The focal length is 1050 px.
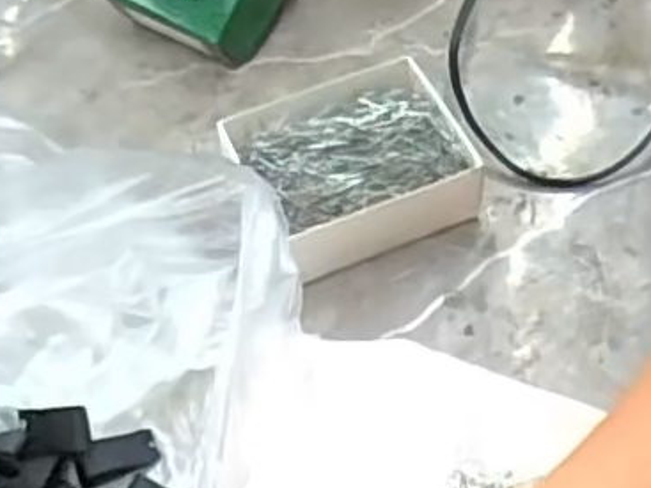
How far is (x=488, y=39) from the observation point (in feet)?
1.837

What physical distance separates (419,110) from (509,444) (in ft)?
0.508

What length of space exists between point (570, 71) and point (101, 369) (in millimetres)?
285

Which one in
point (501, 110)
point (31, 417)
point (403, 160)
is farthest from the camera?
point (501, 110)

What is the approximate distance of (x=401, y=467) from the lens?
0.424m

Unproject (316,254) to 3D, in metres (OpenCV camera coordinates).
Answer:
(-0.004, 0.004, 0.463)

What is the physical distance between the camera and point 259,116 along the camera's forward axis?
0.479 m

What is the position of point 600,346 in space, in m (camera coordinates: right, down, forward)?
(0.118, 0.044, 0.450)

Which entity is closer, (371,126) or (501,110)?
(371,126)

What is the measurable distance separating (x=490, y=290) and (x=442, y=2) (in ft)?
0.620

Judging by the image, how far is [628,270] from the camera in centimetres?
47.4

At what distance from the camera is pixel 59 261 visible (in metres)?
0.464

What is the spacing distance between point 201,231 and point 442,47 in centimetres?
18.7

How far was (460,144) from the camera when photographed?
0.476 meters

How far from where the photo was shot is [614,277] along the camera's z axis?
47.2 cm

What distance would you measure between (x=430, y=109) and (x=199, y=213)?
0.118 m

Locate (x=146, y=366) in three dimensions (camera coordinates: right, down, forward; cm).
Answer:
(-7.3, 4.9, 43.3)

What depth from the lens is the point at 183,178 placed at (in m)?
0.455

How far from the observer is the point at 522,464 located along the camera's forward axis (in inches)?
16.55

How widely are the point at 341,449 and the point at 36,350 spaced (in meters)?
0.134

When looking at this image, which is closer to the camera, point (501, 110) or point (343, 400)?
point (343, 400)

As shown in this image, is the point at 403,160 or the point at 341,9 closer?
the point at 403,160

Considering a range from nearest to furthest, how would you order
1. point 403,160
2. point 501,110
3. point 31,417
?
point 31,417 → point 403,160 → point 501,110
